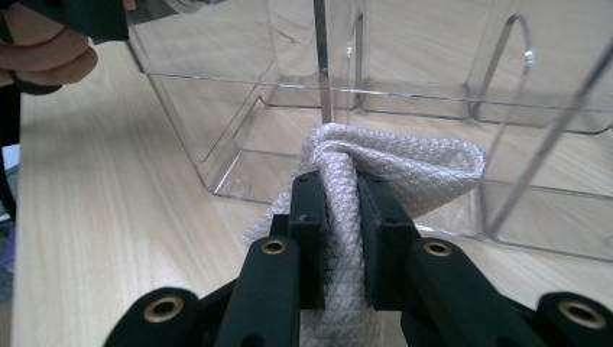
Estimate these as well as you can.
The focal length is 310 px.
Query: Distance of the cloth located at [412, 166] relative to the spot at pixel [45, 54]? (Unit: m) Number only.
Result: 0.212
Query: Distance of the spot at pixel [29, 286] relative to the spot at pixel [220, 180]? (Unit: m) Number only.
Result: 0.112
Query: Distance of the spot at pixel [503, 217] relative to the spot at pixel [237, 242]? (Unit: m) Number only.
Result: 0.144
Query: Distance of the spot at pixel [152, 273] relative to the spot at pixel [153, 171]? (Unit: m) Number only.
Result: 0.079
